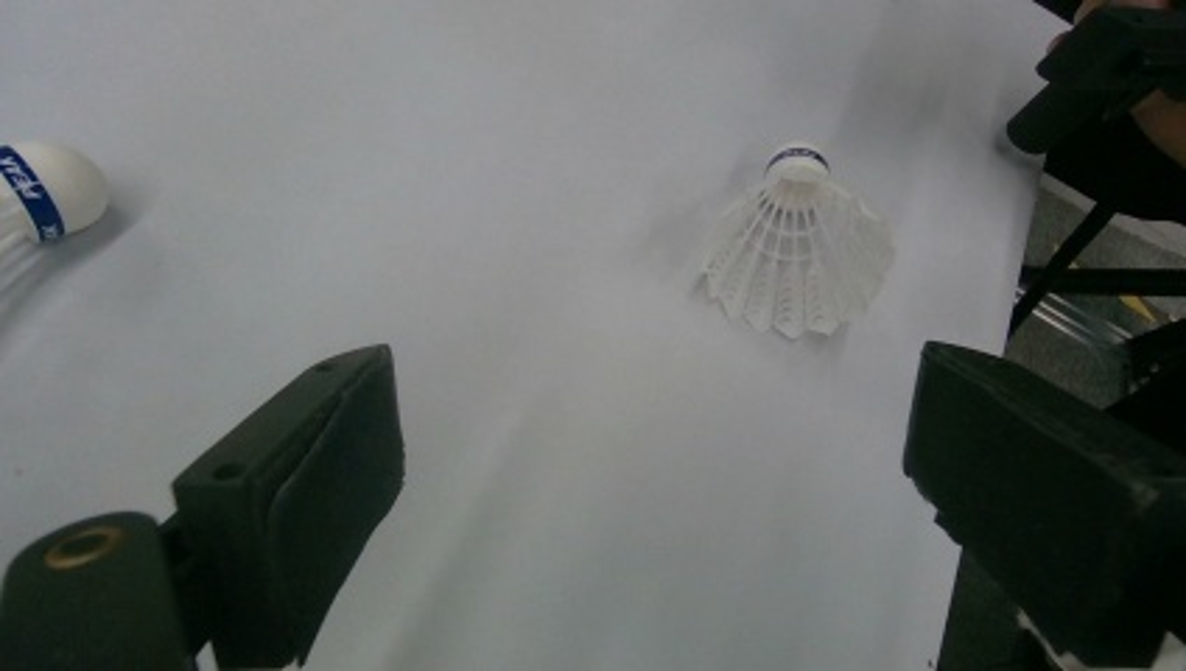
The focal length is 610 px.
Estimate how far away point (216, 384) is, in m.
0.173
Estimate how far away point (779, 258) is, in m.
0.246
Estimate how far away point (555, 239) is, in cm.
22.3
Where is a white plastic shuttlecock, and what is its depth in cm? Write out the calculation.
Location: (801, 258)
Edge pixels: (741, 201), (854, 314)
Apparent span = sqrt((854 - 741)^2 + (314 - 201)^2) = 160 px
Actual span ≈ 6.5 cm
Depth = focal length * actual span / apparent span = 610 * 6.5 / 160 = 24.8 cm
